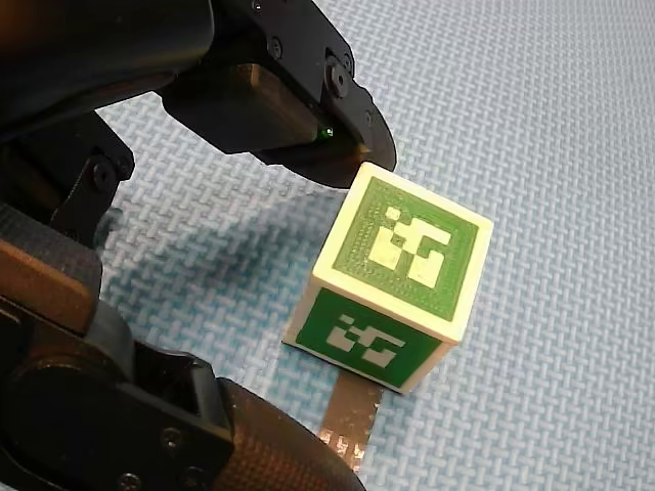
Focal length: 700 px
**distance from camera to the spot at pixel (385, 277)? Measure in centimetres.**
12.9 cm

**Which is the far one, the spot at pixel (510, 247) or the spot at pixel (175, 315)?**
the spot at pixel (510, 247)

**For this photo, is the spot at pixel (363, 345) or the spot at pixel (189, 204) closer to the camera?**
the spot at pixel (363, 345)

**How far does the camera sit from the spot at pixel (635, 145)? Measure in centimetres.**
21.4 cm

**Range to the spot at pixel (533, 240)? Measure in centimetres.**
18.2 cm

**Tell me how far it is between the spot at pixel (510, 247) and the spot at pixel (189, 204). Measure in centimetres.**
8.6 cm

